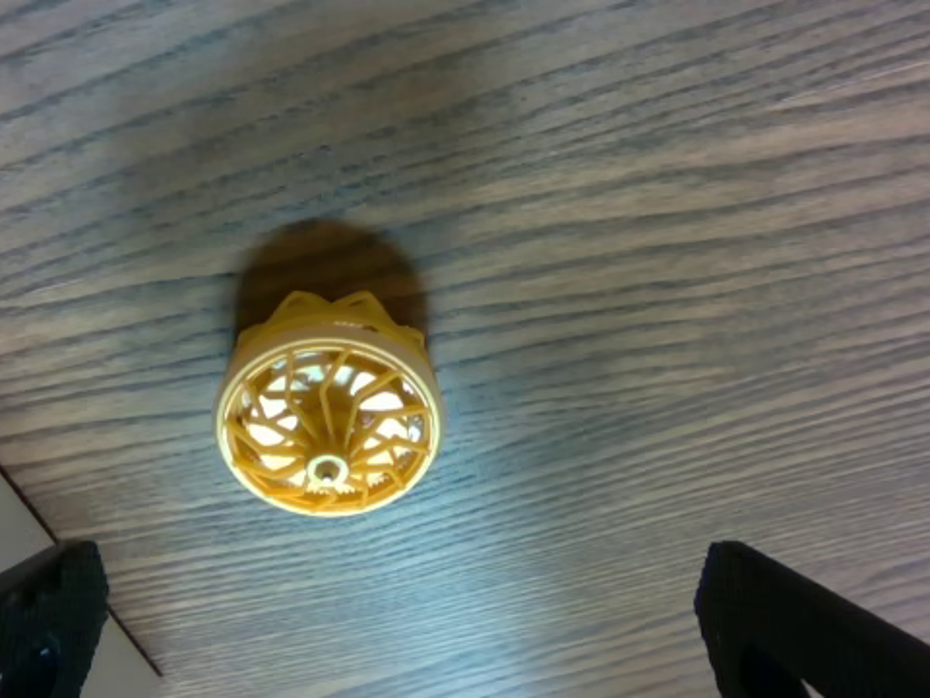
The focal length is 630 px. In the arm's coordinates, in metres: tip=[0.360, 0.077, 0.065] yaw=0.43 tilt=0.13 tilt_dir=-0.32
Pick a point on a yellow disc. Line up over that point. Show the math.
Yellow disc: at (330, 410)
Going straight down, the gripper lands at: (372, 404)
Error right in the image: about -0.009 m
Error up in the image: about 0.000 m
Image right, in the arm's axes = (cos(yaw), sin(yaw)) = (cos(0.43), sin(0.43)) = (0.909, 0.417)
Image up, in the arm's axes = (-sin(yaw), cos(yaw)) = (-0.417, 0.909)
Move = error right * image right + error up * image up = -0.009 * (0.909, 0.417) + 0.000 * (-0.417, 0.909) = (-0.008, -0.004) m
Goal = tip + move = (0.360, 0.077) + (-0.008, -0.004) = (0.352, 0.073) m
Length of the move = sqrt((-0.008)^2 + (-0.004)^2) = 0.009 m
Lined up before the move (within 0.02 m)? 0.009 < 0.02, so yes
